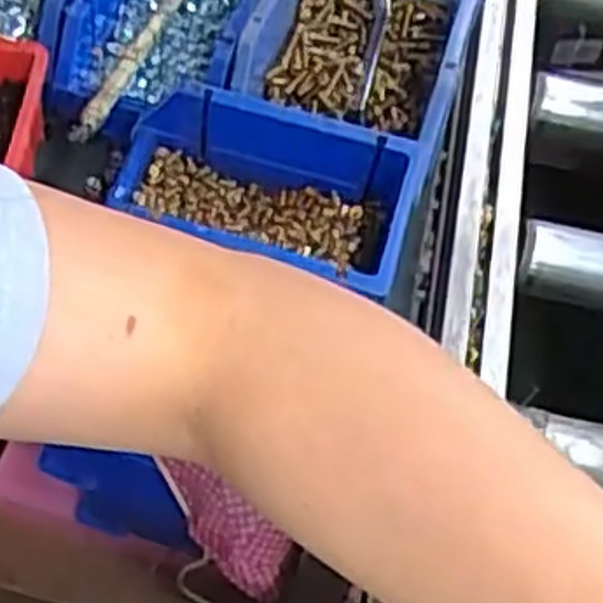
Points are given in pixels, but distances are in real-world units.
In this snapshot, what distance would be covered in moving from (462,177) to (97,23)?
248 millimetres

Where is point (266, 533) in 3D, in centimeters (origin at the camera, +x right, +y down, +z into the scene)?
(-2.4, 15.2, 67.7)

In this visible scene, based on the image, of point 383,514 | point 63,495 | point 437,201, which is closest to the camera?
point 383,514

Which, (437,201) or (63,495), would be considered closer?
(437,201)

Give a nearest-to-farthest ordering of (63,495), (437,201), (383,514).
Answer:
1. (383,514)
2. (437,201)
3. (63,495)

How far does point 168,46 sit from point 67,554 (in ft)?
1.456

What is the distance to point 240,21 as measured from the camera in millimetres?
597

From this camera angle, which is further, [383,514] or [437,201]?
[437,201]

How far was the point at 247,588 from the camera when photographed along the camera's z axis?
707 mm

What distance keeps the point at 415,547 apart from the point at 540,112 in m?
0.549

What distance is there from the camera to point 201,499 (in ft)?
2.181

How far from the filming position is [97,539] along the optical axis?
87.0 cm

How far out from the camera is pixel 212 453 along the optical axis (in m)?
0.306

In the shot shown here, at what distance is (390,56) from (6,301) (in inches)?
17.94

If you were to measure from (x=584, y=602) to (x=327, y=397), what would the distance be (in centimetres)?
8.4

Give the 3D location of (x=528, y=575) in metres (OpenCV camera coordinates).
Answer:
(0.057, 0.069, 0.265)

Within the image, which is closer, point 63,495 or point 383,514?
point 383,514

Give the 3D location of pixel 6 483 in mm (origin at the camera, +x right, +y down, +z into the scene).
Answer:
(-246, 151, 849)

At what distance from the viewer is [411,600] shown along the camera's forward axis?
0.286 meters

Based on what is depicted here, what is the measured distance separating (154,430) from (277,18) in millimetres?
420

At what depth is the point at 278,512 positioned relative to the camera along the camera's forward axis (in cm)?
30.6

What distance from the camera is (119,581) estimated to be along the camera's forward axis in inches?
33.42

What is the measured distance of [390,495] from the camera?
0.928 ft
